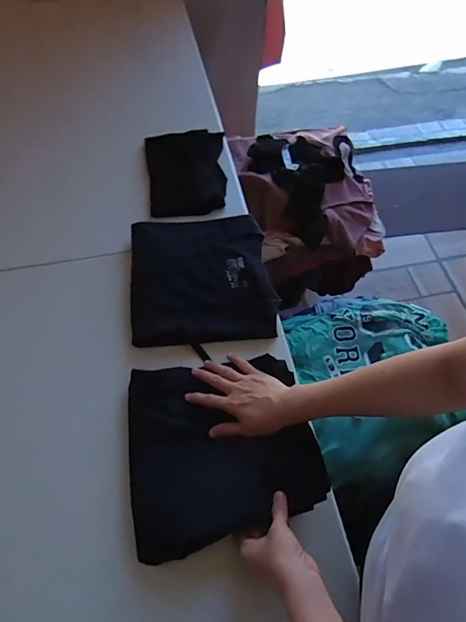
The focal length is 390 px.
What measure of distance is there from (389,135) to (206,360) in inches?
75.69

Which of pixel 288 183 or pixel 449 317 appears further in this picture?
pixel 449 317

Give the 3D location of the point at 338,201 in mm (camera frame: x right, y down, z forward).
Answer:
(279, -289, 1026)

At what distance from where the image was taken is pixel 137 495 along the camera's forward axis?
46.9cm

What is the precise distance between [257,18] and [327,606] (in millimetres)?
1508

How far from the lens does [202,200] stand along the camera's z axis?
71.5 centimetres

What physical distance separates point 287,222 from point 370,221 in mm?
236

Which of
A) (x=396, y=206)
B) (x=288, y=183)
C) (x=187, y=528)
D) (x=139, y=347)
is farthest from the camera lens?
(x=396, y=206)

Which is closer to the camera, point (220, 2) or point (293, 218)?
point (293, 218)

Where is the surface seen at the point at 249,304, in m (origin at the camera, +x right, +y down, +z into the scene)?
(0.026, -0.010, 0.599)

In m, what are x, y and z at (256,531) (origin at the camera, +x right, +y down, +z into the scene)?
(0.027, 0.255, 0.449)

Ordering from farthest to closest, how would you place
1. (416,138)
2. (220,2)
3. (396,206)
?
(416,138), (396,206), (220,2)

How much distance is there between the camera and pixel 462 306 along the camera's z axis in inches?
58.74

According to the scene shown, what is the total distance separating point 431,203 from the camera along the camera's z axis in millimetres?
1807

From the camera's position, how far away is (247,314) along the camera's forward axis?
59.4 centimetres

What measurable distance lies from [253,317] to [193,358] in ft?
0.358

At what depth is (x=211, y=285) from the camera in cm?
61.0

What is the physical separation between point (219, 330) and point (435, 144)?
193.1cm

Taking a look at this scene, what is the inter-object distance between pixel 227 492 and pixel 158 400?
15.0 centimetres

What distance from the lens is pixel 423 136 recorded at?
79.60 inches

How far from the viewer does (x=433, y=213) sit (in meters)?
1.802

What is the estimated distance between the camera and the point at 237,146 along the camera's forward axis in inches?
45.04

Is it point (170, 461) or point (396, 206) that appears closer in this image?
point (170, 461)
